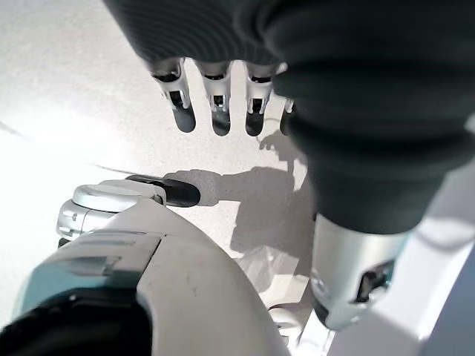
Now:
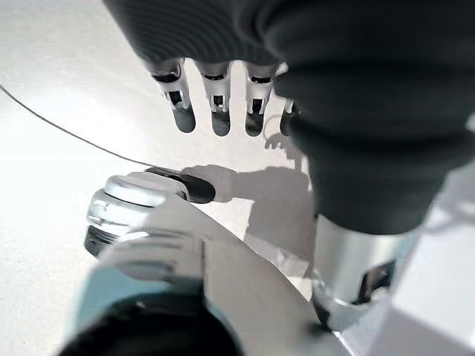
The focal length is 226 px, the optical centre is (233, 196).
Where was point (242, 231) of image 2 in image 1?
[229, 232]
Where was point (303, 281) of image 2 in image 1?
[295, 279]
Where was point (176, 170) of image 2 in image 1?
[158, 177]
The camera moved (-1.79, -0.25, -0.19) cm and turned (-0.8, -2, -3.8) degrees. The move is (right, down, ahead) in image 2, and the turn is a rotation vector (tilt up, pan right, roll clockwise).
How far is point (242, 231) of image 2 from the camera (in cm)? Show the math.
Match in image 1: (229, 232)
Lens distortion: small
Without the rotation = (229, 232) rotated by (0.8, 2, 3.8) degrees = (235, 229)
Shift in x = 235 - 242 = -7 px, too small to triangulate
Estimated depth: about 71.7 cm
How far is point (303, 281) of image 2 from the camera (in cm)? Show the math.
Match in image 1: (295, 279)
Lens distortion: small
Without the rotation = (295, 279) rotated by (0.8, 2, 3.8) degrees = (298, 280)
Shift in x = 298 - 303 = -5 px, too small to triangulate
Estimated depth: about 76.7 cm
